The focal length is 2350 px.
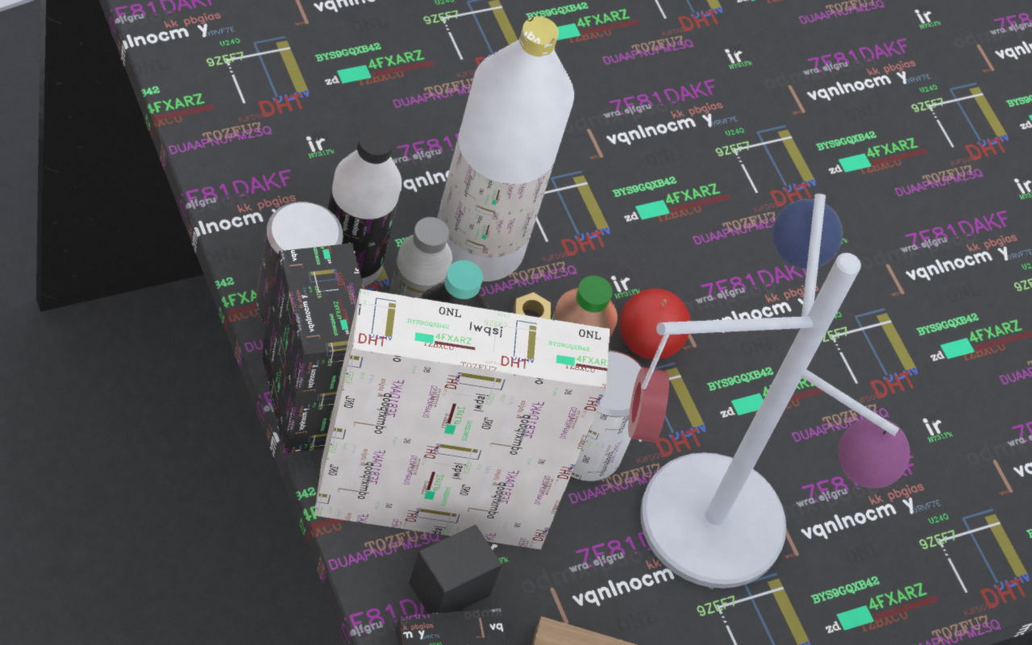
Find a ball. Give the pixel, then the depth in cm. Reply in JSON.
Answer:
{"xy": [873, 454], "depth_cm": 184.6}

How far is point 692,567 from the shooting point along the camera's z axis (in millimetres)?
2037

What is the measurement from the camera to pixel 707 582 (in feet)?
6.678

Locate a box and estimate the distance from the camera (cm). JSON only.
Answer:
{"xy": [309, 339], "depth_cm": 191.3}

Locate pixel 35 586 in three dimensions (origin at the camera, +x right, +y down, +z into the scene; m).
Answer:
(-0.576, 0.317, 2.814)

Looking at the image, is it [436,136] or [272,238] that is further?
[436,136]

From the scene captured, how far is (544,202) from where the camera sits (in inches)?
88.14

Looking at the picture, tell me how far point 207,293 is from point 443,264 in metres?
1.073

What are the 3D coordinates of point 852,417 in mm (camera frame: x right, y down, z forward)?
(311, 88, 2169)

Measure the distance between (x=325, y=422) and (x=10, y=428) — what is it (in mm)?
1024

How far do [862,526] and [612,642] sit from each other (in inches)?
11.00

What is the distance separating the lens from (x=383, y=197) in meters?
2.040

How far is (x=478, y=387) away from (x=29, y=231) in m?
1.411

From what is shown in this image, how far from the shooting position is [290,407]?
1986 mm

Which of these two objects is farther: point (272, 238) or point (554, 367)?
point (272, 238)

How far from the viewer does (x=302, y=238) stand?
201.9 cm

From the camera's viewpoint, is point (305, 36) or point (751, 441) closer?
point (751, 441)

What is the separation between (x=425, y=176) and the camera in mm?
2231

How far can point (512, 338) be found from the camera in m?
1.819
